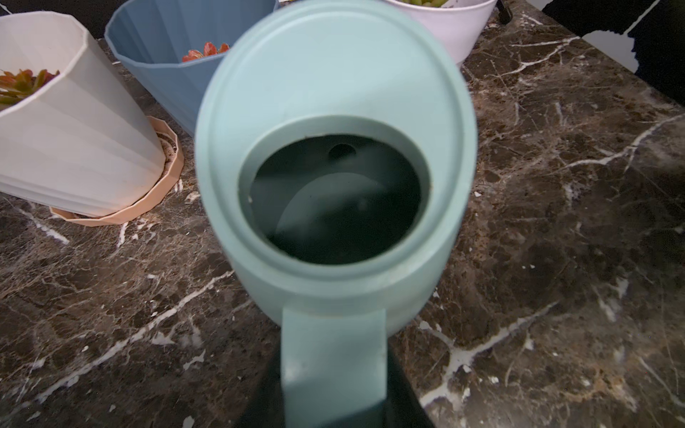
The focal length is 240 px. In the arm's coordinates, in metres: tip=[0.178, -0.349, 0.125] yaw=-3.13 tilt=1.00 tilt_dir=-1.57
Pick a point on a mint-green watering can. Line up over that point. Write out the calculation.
Mint-green watering can: at (322, 85)
Going straight down, the gripper lands at: (334, 351)
Error right in the picture ≈ -0.004 m
Error up in the picture ≈ 0.065 m
Picture right, in the arm's axes = (cos(yaw), sin(yaw)) = (cos(-3.13), sin(-3.13)) = (-1.000, -0.012)
Picture up, in the arm's axes = (-sin(yaw), cos(yaw)) = (0.012, -1.000)
Move = error right · picture right + error up · picture up = -0.004 · (-1.000, -0.012) + 0.065 · (0.012, -1.000) = (0.005, -0.065) m
Goal = tip + move = (0.178, -0.349) + (0.005, -0.065) = (0.183, -0.414) m
Distance to move = √(0.005² + (-0.065)²) = 0.065 m
Lined up before moving (within 0.02 m)? 0.065 ≥ 0.02, so no
